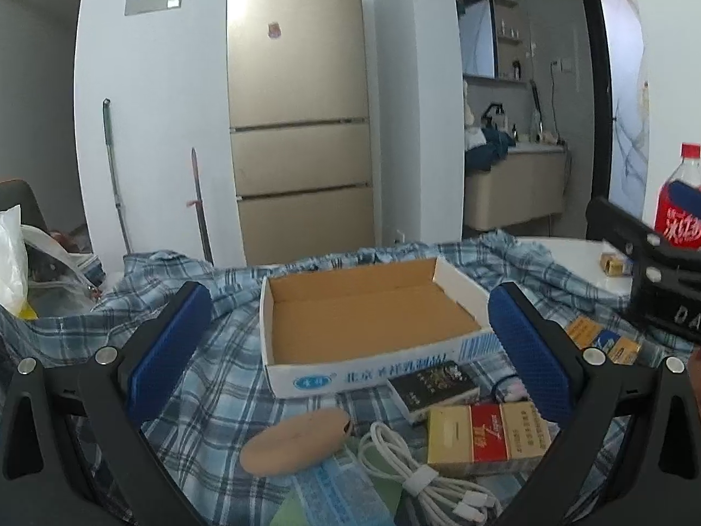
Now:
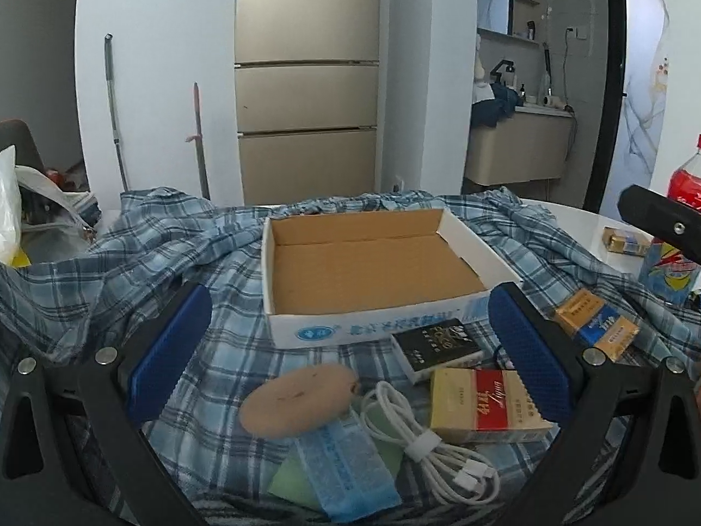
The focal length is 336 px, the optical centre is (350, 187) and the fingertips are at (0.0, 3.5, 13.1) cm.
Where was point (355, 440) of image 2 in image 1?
[350, 476]
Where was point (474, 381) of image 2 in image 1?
[470, 416]
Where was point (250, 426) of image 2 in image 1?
[250, 467]
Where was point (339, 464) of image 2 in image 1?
[335, 498]
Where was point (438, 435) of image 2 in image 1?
[435, 470]
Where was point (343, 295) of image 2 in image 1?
[339, 345]
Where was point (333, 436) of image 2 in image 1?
[329, 473]
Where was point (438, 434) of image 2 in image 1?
[435, 469]
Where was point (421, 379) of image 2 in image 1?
[418, 419]
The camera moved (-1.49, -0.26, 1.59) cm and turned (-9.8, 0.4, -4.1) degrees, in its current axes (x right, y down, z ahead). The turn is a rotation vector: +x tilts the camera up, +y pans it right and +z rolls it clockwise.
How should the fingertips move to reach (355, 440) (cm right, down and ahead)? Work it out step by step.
Same point in image 1: (350, 476)
Lens distortion: too large to triangulate
Depth ~ 15.0 cm
Right of the camera ~ 0.2 cm
Down from the camera ~ 14.3 cm
From the fingertips = (right, down, depth) - fingertips = (0.2, 14.3, 15.0) - (0.0, 3.5, 13.1) = (0.2, 10.8, 1.9) cm
Would closing now pinch that exact spot? no
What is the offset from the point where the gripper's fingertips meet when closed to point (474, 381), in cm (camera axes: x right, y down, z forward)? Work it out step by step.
Same point in image 1: (470, 416)
Lens distortion: too large to triangulate
Depth ~ 19.9 cm
Right of the camera ~ 8.9 cm
Down from the camera ~ 13.9 cm
From the fingertips = (right, down, depth) - fingertips = (8.9, 13.9, 19.9) - (0.0, 3.5, 13.1) = (8.9, 10.4, 6.8) cm
Would closing now pinch that exact spot? no
